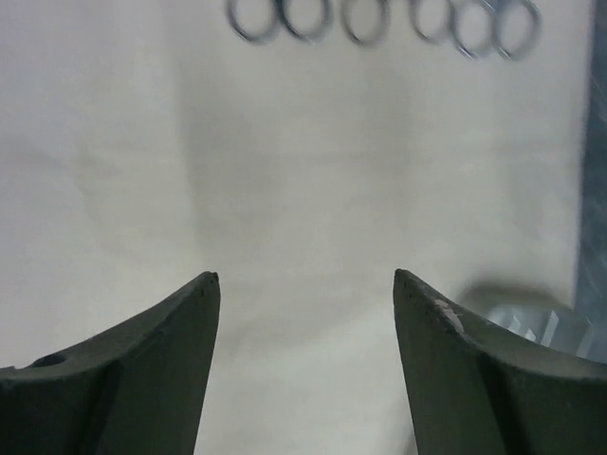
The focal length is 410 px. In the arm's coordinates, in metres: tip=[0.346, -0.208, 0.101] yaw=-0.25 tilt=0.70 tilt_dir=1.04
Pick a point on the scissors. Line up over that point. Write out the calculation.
Scissors: at (311, 35)
Where the gripper would land: (271, 230)
Offset right in the image ≈ 0.023 m
Offset up in the image ≈ 0.102 m
Image right, in the arm's axes = (cos(yaw), sin(yaw)) = (cos(-0.25), sin(-0.25)) = (0.969, -0.247)
Image up, in the arm's axes = (-sin(yaw), cos(yaw)) = (0.247, 0.969)
Move = offset right × image right + offset up × image up = 0.023 × (0.969, -0.247) + 0.102 × (0.247, 0.969) = (0.047, 0.093) m
Goal = tip + move = (0.346, -0.208) + (0.047, 0.093) = (0.393, -0.115) m
Length of the move = √(0.047² + 0.093²) = 0.104 m
Lined up to begin with (within 0.02 m)? 0.104 ≥ 0.02, so no
